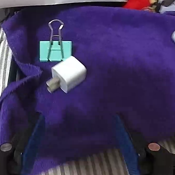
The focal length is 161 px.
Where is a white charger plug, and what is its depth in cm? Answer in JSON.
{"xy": [69, 74], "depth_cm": 17.1}
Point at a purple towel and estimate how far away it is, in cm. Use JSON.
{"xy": [122, 76], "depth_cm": 20.7}
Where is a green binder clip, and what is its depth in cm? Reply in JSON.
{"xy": [55, 50], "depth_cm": 20.4}
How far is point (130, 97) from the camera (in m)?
0.190
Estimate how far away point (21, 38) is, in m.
0.188
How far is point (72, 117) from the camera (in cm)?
16.9
